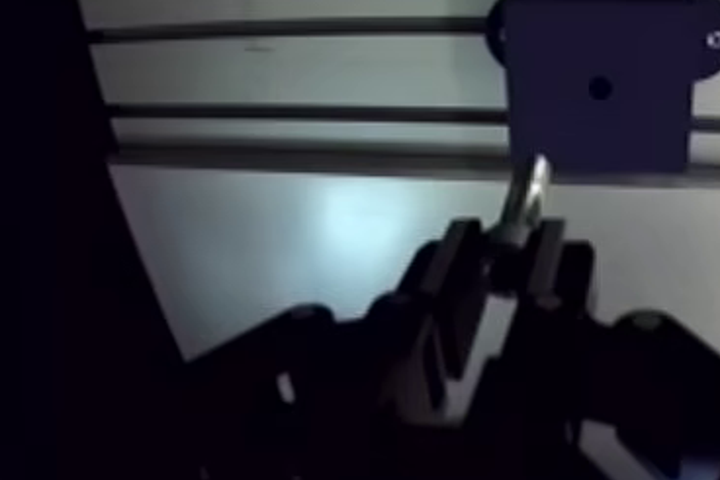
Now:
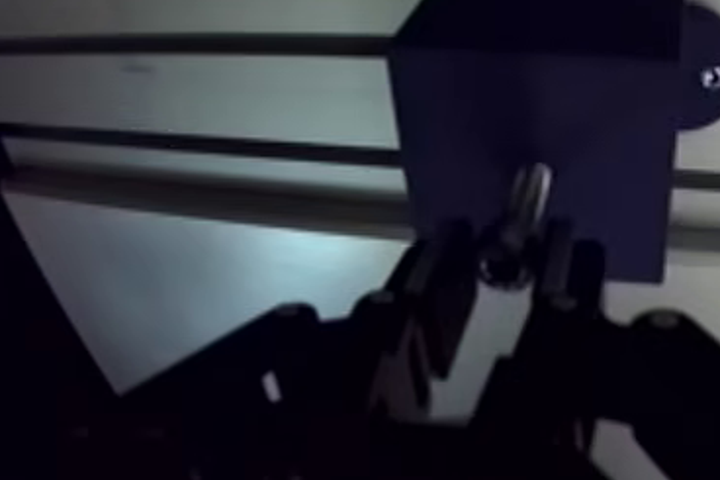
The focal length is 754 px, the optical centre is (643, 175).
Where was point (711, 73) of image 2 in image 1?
[713, 36]
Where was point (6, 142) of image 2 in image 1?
[114, 121]
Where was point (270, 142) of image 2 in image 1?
[367, 109]
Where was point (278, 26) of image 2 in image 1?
[387, 11]
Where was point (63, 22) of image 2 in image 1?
[192, 12]
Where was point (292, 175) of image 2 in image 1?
[384, 135]
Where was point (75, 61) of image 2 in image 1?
[198, 45]
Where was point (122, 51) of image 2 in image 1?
[245, 35]
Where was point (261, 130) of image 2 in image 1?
[362, 97]
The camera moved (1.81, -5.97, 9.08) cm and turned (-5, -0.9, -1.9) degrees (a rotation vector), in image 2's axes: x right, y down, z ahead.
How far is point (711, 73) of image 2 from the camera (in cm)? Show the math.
Same point in image 1: (713, 36)
Lens distortion: small
Without the rotation = (713, 36) rotated by (5, 0.9, 1.9) degrees = (732, -31)
Shift in y = -31 − 73 = -104 px
Pixels from centre = -31 − 175 = -206 px
Depth = (focal length × move down − pixels from centre × move ahead) ÷ shift = (754 × (-5.97) − (-206) × 9.08) ÷ (-104) = (-4501.38 − (-1870.48)) ÷ (-104) = -2630.9 ÷ (-104) = 25.3 cm
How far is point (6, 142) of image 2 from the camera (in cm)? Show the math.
Same point in image 1: (114, 121)
Lens distortion: too large to triangulate
Estimated depth ≈ 29.4 cm
